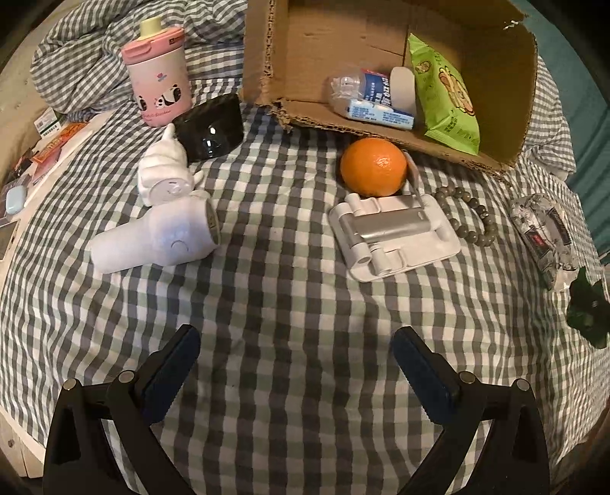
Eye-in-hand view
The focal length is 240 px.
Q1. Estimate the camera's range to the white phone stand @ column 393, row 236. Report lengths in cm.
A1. 15.4 cm

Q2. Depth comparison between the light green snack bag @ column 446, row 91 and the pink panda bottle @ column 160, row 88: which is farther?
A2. the pink panda bottle

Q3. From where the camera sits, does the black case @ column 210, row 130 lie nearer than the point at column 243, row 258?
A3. nope

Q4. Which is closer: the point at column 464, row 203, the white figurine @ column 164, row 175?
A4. the white figurine @ column 164, row 175

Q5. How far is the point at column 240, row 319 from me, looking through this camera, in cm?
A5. 13.6 cm

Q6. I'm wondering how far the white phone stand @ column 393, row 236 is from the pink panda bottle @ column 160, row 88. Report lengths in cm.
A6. 31.1 cm

